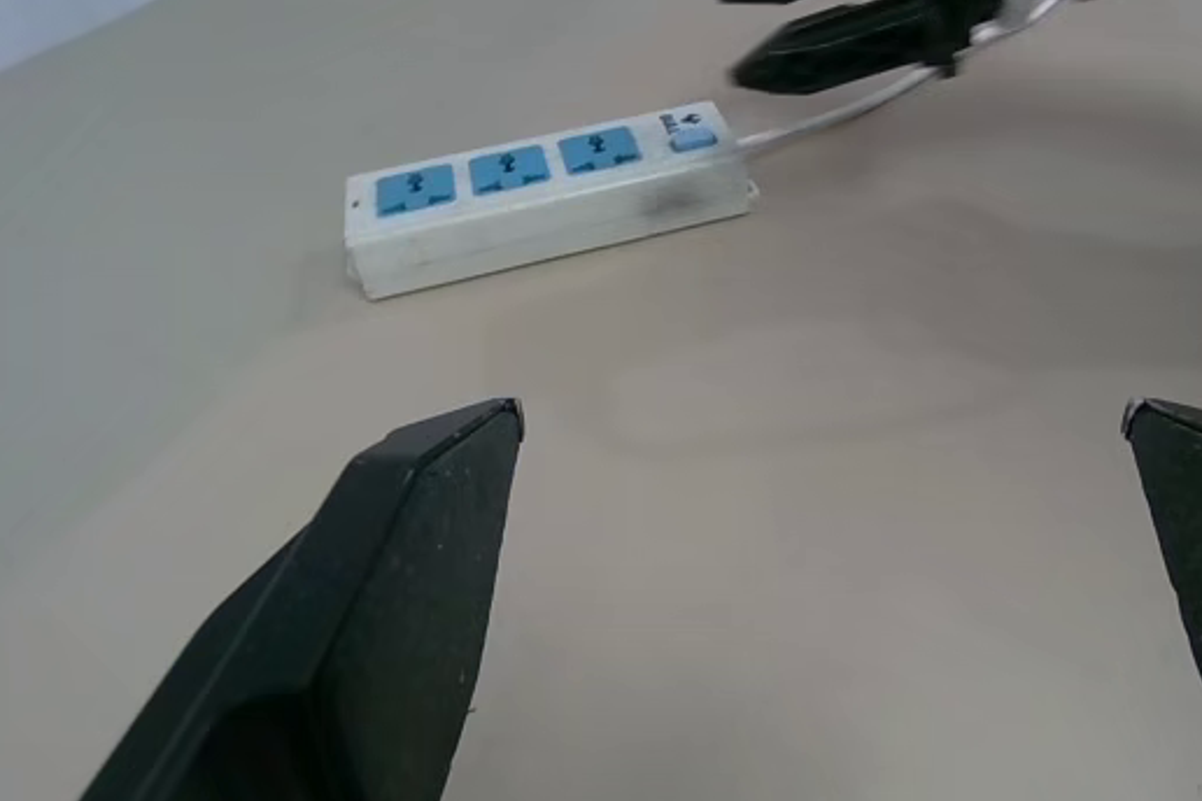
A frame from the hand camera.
**Question:** Camera distance of the power strip?
Options: 53.7 inches | 28.5 inches | 15.1 inches | 101.3 inches
**Answer:** 15.1 inches

**Question:** What's the biggest dimension of the power strip?
Options: 2.5 inches | 4.0 inches | 6.6 inches | 1.5 inches
**Answer:** 6.6 inches

**Question:** Length of the straight line joining the blue switch at 599,150 and the power strip at 527,201?
Options: 1.7 inches | 1.0 inches
**Answer:** 1.7 inches

